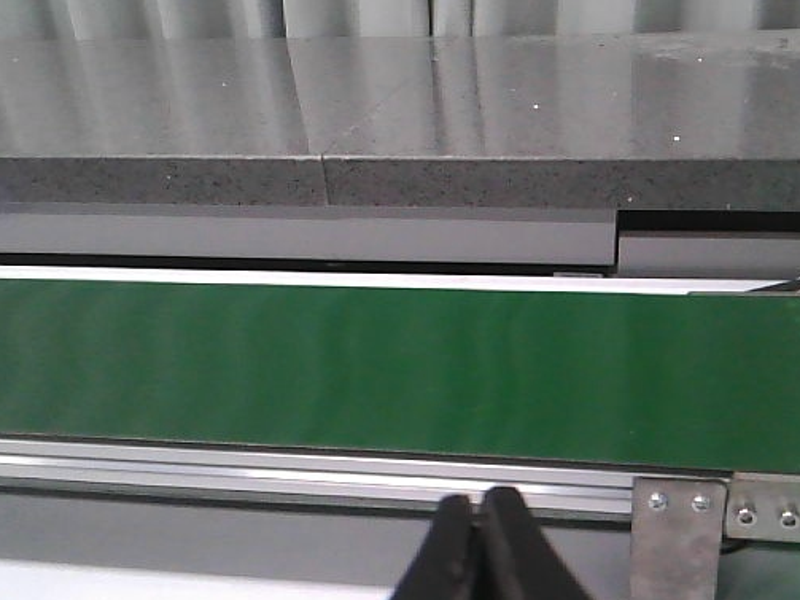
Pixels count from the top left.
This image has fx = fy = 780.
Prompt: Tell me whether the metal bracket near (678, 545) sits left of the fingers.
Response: No.

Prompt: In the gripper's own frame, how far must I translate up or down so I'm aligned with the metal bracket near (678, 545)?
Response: Down: 4.3 inches.

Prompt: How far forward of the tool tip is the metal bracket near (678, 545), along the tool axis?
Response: 6.1 inches.

